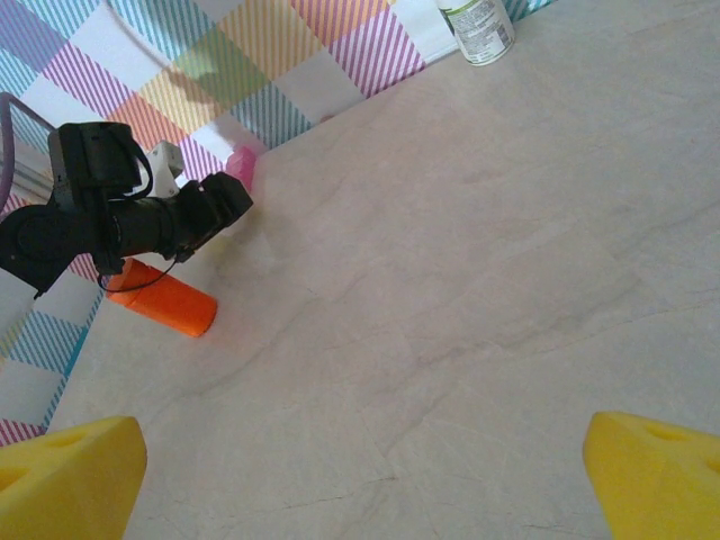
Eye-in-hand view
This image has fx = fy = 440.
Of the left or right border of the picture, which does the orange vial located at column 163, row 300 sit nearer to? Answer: Left
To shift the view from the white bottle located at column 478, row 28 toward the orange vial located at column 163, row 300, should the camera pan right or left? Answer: Left
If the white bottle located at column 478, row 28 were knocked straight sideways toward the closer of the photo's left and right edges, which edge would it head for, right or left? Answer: Right
